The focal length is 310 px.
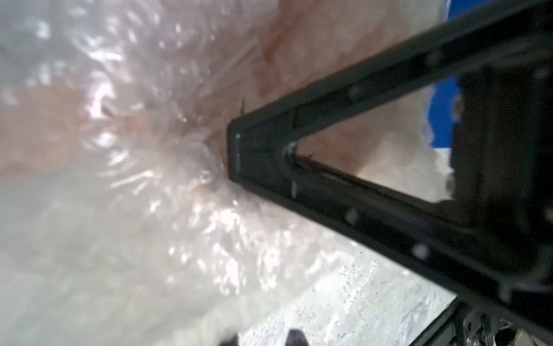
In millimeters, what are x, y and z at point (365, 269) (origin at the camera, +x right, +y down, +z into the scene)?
(73, 75, 266)

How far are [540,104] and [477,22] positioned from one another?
18 millimetres

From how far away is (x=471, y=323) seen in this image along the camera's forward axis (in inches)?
13.69

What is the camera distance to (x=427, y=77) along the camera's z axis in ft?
0.212

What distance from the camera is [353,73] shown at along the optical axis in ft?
0.242

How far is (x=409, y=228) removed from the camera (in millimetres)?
74

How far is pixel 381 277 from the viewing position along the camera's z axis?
278 mm

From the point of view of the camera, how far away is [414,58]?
6.6 cm

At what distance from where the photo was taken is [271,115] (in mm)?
85

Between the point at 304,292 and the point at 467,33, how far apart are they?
20.8cm

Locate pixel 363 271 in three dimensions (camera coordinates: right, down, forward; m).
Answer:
(0.071, 0.076, 0.265)

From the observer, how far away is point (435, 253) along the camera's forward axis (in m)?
0.072

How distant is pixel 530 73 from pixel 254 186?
2.58 inches

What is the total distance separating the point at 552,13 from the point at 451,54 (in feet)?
0.049

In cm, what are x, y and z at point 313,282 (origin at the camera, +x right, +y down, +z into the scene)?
(2.7, 7.6, 23.7)

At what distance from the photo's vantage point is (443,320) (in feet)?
1.114
